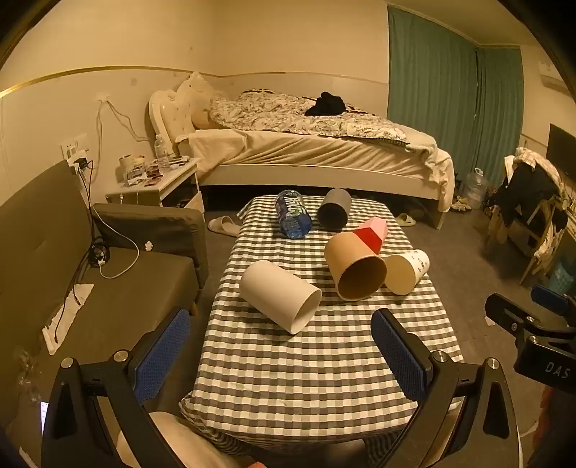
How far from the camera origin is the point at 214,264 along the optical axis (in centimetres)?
112.4

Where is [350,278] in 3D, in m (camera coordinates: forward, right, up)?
(0.364, 0.122, -0.054)

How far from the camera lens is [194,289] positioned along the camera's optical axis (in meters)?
0.784

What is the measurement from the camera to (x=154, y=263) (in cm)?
69.3

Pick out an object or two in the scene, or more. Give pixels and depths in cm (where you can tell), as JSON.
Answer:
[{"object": "white cup", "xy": [281, 295], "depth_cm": 26.8}, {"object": "nightstand", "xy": [158, 180], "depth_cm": 90.8}, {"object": "dark sofa", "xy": [108, 288], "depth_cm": 58.1}, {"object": "blue water bottle", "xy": [292, 215]}, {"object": "brown cup", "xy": [355, 266]}, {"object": "pink faceted cup", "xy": [373, 232], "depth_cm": 37.8}]

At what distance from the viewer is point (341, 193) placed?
502mm

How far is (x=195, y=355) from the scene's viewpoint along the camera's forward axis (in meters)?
0.706

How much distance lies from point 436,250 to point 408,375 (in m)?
1.530

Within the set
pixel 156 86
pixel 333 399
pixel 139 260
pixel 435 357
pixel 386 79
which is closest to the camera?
pixel 435 357

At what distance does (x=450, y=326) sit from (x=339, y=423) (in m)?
0.243

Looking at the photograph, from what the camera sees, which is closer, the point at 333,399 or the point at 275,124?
the point at 333,399

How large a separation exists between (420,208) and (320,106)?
1.204m

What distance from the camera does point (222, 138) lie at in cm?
123.7

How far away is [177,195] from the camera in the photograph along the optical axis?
1247mm

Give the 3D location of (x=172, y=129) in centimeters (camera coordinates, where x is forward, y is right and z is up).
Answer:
(121.6, -71.9, 78.6)

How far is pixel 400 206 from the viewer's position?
1586 mm

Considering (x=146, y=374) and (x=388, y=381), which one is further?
(x=388, y=381)

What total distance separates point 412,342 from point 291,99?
2.055 metres
